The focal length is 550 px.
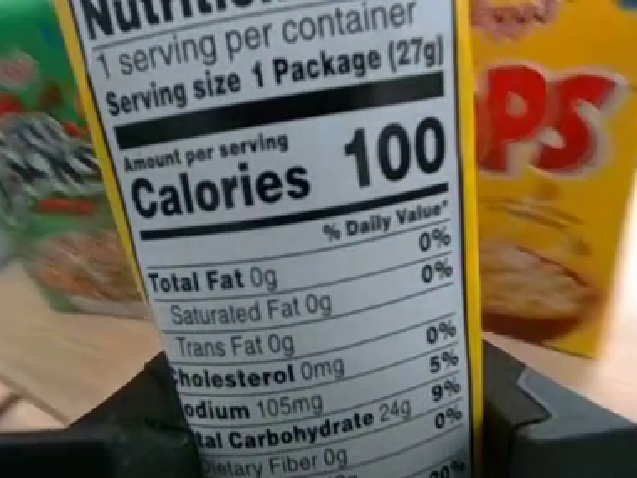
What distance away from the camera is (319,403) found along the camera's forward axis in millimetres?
57

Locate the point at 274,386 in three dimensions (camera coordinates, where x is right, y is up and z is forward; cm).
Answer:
(-0.5, -1.5, 5.6)

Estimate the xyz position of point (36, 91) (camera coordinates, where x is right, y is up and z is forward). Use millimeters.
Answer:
(-85, 44, 156)

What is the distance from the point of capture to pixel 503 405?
0.07 metres

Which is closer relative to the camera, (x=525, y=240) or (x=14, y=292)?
(x=525, y=240)

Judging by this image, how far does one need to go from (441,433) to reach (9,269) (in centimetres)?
25.2

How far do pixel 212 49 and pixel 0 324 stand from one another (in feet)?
0.73

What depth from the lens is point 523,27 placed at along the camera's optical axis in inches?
4.68

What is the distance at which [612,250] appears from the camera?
14.2 cm

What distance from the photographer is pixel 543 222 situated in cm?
14.6

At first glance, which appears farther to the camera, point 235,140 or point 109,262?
point 109,262

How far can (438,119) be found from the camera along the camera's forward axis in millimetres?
54

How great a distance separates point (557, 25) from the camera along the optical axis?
11.5cm

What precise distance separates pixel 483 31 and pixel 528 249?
6.1cm

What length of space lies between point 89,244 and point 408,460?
0.527 feet

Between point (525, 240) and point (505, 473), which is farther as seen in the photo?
point (525, 240)

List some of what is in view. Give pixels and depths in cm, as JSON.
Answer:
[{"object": "green cereal box", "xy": [4, 129], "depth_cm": 16.8}]

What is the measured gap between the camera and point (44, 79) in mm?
152
